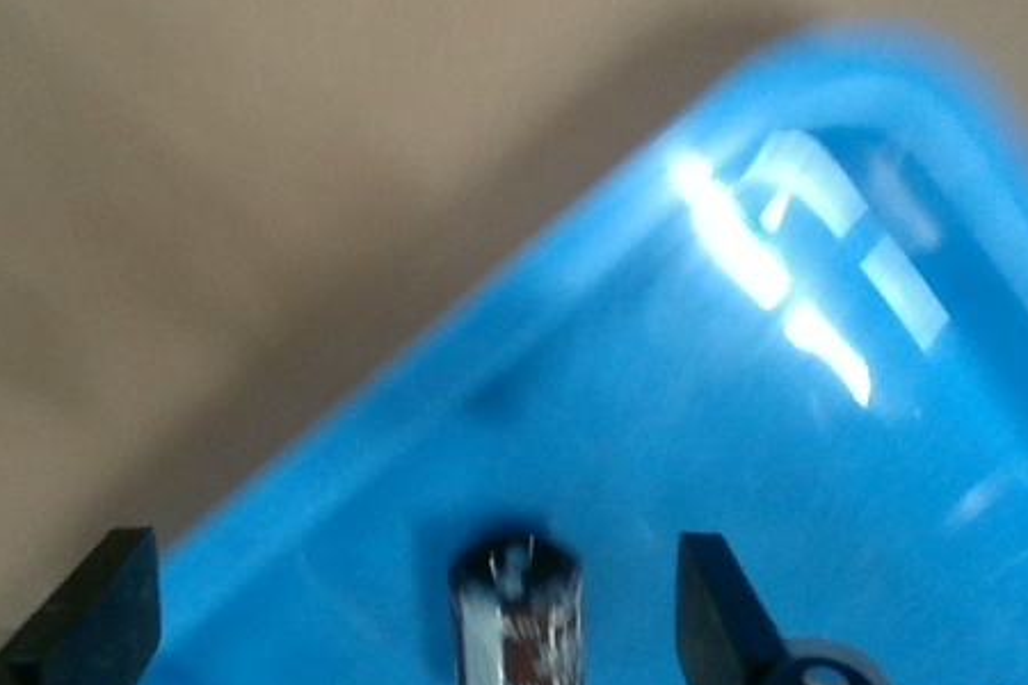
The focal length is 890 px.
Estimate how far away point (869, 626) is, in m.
0.223
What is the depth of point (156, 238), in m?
0.191
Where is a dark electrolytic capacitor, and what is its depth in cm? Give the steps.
Pixel: (519, 661)
Opposite edges: (455, 657), (583, 653)
Size in pixels = √((583 - 455)² + (657 - 653)²) = 128 px
Physical size ≈ 3.0 cm
Distance = focal length · physical size / size in pixels = 890 · 3.0 / 128 = 20.9 cm
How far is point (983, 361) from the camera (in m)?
0.204
